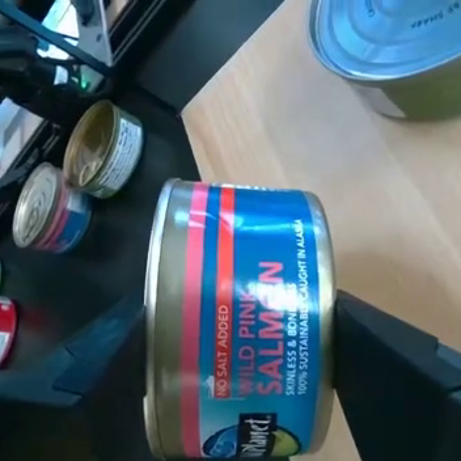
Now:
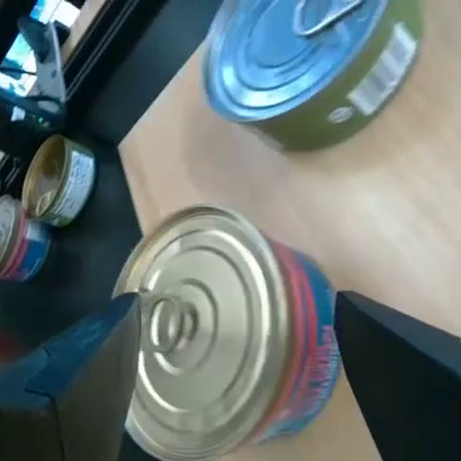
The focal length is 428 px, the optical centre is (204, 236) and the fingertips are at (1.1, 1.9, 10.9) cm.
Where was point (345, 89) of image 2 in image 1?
out of view
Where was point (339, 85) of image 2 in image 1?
out of view
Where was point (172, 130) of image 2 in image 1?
[251, 93]
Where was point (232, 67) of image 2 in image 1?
[348, 15]
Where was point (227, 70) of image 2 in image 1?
[341, 18]
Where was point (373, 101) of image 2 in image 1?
out of view
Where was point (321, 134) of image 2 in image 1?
out of view
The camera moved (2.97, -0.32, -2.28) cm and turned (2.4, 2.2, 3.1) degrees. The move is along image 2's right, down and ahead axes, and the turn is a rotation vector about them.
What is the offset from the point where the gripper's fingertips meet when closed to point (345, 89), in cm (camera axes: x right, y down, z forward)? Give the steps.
Same point in image 1: out of view, so can't triangulate
Depth ≈ 14.6 cm
Right of the camera = (x - centre x) * depth / focal length = (345 - 204) * 14.6 / 428 = 4.8 cm
Down from the camera = (y - centre y) * depth / focal length = (89 - 236) * 14.6 / 428 = -5.0 cm
From the fingertips = (right, down, depth) - fingertips = (4.8, -5.0, 14.6) - (1.1, 1.9, 10.9) = (3.7, -6.9, 3.7) cm
Is that point where the fingertips would close? no
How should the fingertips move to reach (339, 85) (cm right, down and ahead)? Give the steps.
Same point in image 1: out of view, so can't triangulate
Depth ≈ 14.3 cm
Right of the camera = (x - centre x) * depth / focal length = (339 - 204) * 14.3 / 428 = 4.5 cm
Down from the camera = (y - centre y) * depth / focal length = (85 - 236) * 14.3 / 428 = -5.0 cm
From the fingertips = (right, down, depth) - fingertips = (4.5, -5.0, 14.3) - (1.1, 1.9, 10.9) = (3.4, -6.9, 3.4) cm
Is that point where the fingertips would close? no
